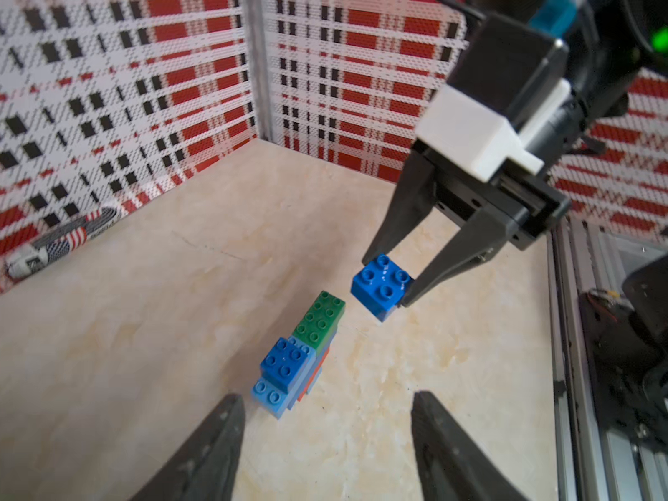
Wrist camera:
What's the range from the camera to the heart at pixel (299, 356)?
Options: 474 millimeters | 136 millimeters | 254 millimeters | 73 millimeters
254 millimeters
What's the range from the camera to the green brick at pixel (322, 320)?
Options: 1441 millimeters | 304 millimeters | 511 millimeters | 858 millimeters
304 millimeters
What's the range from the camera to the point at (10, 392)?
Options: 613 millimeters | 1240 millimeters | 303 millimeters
303 millimeters
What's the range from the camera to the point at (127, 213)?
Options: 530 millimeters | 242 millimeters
530 millimeters
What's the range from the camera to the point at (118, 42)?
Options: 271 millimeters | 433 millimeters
433 millimeters
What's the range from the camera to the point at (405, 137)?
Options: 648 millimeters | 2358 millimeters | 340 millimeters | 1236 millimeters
648 millimeters
